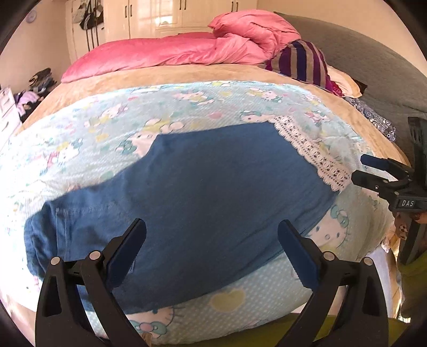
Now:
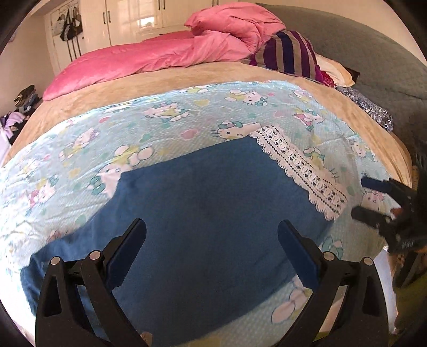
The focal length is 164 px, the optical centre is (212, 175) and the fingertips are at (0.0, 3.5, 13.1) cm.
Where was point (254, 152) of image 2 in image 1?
[272, 133]
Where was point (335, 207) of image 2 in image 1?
[339, 182]
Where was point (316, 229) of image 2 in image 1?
[324, 197]
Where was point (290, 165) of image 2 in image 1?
[302, 146]
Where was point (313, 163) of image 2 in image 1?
[321, 148]
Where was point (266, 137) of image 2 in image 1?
[281, 123]
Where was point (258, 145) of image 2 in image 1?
[275, 129]
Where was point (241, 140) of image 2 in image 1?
[260, 123]
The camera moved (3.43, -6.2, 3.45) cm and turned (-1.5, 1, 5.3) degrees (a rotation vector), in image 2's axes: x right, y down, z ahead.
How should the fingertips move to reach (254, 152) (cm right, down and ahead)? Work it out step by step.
In image 1: (272, 133)
Lens distortion: too large to triangulate
Depth by eye ≈ 26.6 cm
Right of the camera ≈ 7.1 cm
Down from the camera ≈ -3.9 cm
From the fingertips = (right, down, depth) − fingertips = (7.1, -3.9, 26.6) − (0.0, 3.5, 13.1) = (7.1, -7.4, 13.5) cm
Between the fingers? no
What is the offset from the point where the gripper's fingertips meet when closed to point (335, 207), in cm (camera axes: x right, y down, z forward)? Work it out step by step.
In image 1: (339, 182)
Lens distortion: too large to triangulate
Depth by eye ≈ 19.0 cm
Right of the camera ≈ 18.4 cm
Down from the camera ≈ 4.8 cm
From the fingertips = (right, down, depth) − fingertips = (18.4, 4.8, 19.0) − (0.0, 3.5, 13.1) = (18.4, 1.3, 5.9) cm
Between the fingers? no
